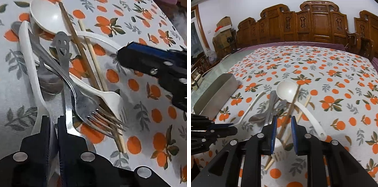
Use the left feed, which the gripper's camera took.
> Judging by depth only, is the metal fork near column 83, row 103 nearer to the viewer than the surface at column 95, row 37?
yes
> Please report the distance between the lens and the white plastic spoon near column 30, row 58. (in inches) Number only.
6.8
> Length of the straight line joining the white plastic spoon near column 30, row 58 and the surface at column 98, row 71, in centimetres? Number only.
8.6
